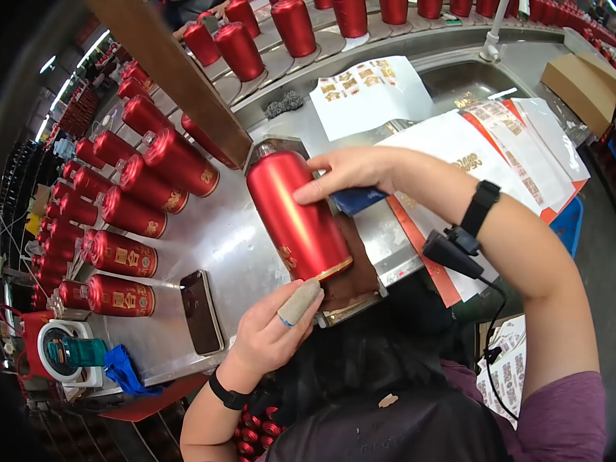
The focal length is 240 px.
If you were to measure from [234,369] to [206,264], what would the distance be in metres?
0.223

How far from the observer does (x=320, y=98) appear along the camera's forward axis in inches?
18.44

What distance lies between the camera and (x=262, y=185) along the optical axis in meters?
0.282

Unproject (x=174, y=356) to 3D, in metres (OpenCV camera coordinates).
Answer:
(-0.285, 0.254, 0.385)

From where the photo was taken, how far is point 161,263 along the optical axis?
18.35 inches

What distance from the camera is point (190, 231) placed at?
0.463 meters

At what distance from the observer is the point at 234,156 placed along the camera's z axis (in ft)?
1.032

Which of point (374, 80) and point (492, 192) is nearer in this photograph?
point (492, 192)

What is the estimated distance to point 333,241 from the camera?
279mm

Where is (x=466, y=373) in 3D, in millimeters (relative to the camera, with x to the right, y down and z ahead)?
(276, 259, 298)

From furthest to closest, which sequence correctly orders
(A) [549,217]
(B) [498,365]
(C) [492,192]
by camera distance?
(B) [498,365] → (A) [549,217] → (C) [492,192]

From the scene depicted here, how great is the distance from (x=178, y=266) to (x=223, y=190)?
18.7cm

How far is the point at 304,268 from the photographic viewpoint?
27.3 cm

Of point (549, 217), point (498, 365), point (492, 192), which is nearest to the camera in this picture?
point (492, 192)

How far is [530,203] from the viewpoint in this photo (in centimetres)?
27.5

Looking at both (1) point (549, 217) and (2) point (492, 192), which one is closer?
(2) point (492, 192)

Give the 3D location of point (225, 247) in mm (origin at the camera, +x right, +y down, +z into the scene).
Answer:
(-152, 30, 419)

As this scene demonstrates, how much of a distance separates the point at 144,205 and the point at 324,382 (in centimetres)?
47.7

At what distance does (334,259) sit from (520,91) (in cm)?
67.3

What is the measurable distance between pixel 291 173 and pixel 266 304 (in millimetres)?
153

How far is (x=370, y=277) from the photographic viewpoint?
11.43 inches

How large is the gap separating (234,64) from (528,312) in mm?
724
